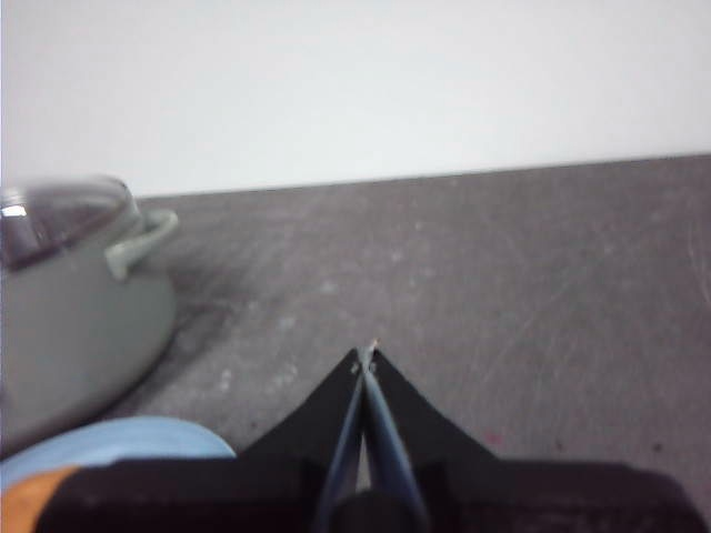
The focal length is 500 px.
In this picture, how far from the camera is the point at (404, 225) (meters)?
0.610 m
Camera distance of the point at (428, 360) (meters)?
0.378 m
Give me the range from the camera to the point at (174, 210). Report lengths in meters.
0.789 m
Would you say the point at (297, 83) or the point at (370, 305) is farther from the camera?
The point at (297, 83)
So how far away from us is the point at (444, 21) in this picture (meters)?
0.663 m
